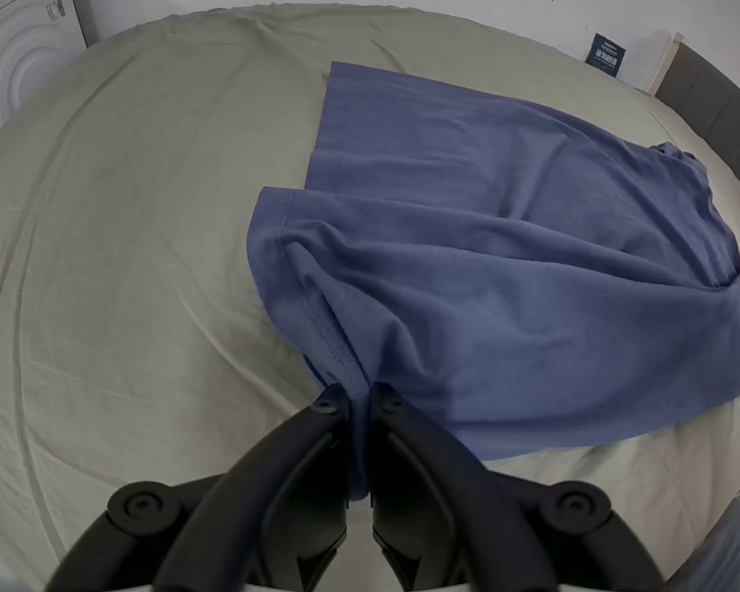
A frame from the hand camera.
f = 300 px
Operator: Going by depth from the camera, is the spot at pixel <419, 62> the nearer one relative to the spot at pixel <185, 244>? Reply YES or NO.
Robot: NO.
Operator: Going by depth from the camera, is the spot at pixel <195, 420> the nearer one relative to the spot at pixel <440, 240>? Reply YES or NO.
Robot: YES.
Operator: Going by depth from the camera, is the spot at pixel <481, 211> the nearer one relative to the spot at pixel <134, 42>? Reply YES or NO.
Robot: YES.
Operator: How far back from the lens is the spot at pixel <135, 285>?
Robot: Approximately 0.137 meters.
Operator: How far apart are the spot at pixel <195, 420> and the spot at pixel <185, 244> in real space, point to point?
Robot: Approximately 0.100 meters.
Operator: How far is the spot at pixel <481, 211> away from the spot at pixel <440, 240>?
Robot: Approximately 0.045 meters.
